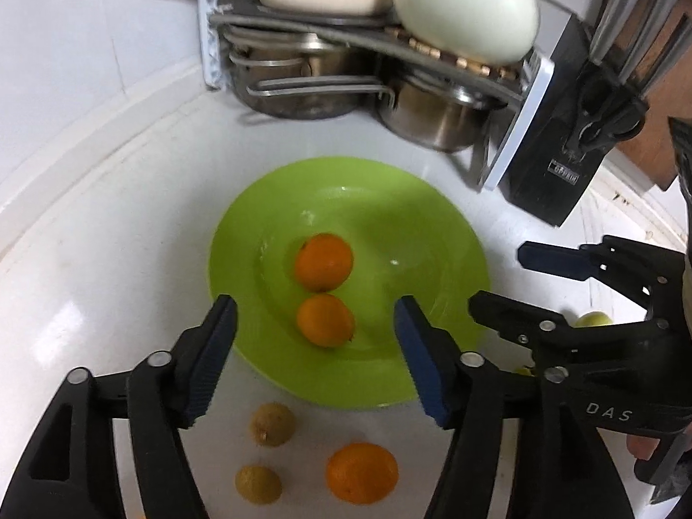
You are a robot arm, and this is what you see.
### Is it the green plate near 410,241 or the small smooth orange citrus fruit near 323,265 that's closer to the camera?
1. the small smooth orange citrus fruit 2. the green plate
1. the small smooth orange citrus fruit

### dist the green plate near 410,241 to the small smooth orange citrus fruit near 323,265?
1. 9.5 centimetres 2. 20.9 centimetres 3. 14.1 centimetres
1. 9.5 centimetres

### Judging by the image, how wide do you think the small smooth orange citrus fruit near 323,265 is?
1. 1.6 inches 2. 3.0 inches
1. 1.6 inches

